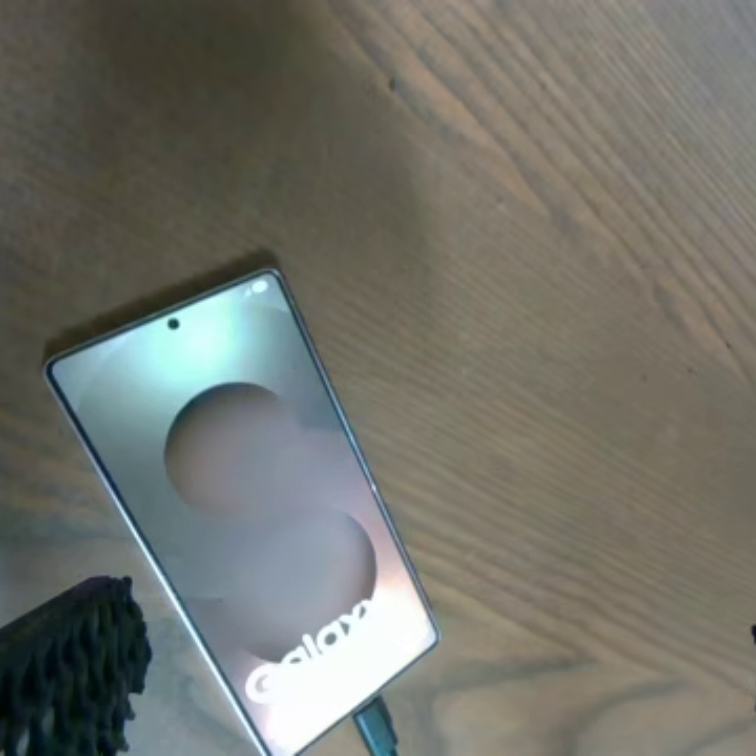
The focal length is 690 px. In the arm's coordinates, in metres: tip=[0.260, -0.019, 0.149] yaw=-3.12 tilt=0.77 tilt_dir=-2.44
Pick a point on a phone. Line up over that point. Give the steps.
Phone: pixel (198, 397)
Where the gripper would land: (173, 481)
Gap right in the image ≈ 0.007 m
Gap up in the image ≈ 0.027 m
Image right, in the arm's axes = (cos(yaw), sin(yaw)) = (cos(-3.12), sin(-3.12)) = (-1.000, -0.022)
Image up, in the arm's axes = (-sin(yaw), cos(yaw)) = (0.022, -1.000)
Move = gap right · image right + gap up · image up = 0.007 · (-1.000, -0.022) + 0.027 · (0.022, -1.000) = (-0.006, -0.027) m
Goal = tip + move = (0.260, -0.019) + (-0.006, -0.027) = (0.254, -0.046) m
Distance to move = √((-0.006)² + (-0.027)²) = 0.028 m
Lined up before moving (within 0.02 m)? 0.028 ≥ 0.02, so no
